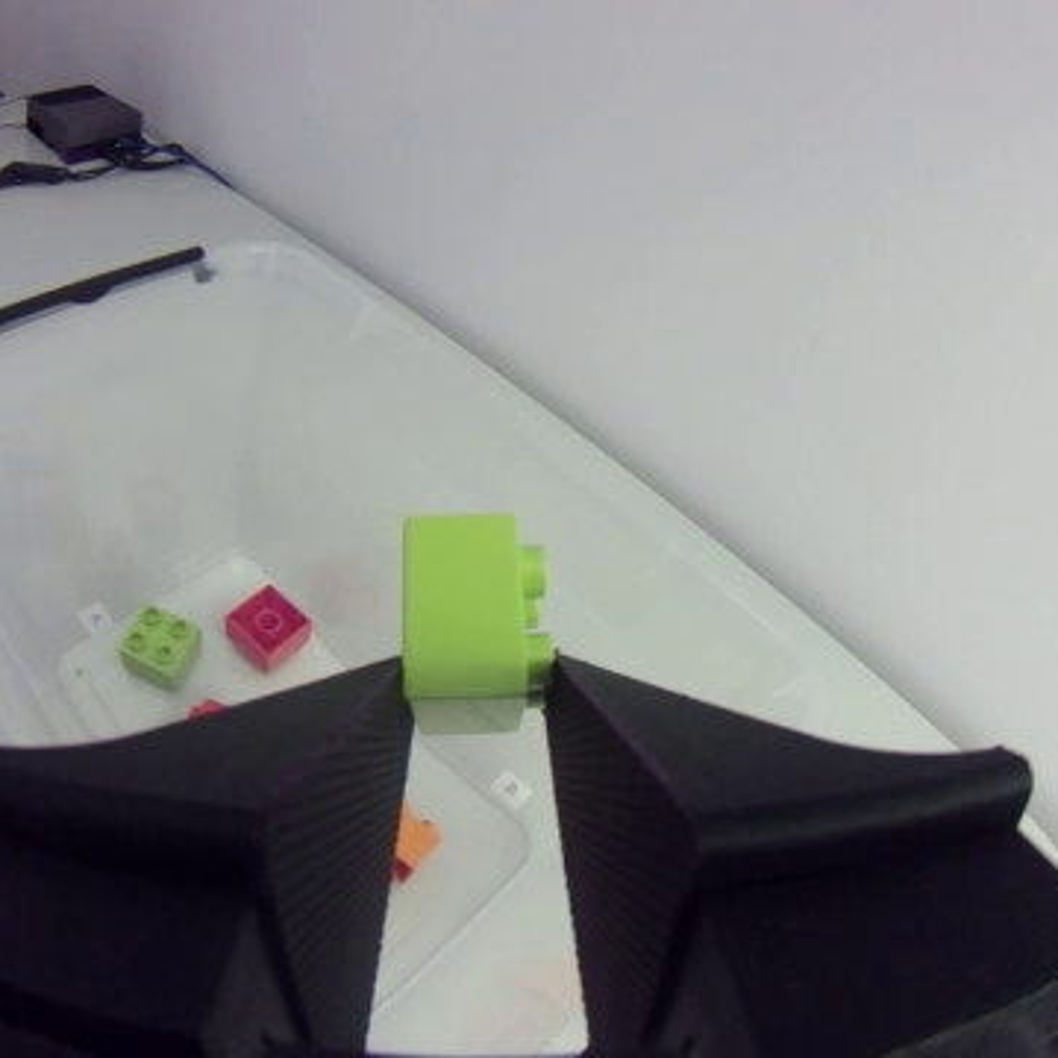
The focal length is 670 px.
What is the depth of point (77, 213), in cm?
59.3
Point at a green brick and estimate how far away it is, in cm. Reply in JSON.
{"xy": [477, 656], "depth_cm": 9.7}
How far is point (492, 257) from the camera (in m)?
0.535
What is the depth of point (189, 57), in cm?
67.4
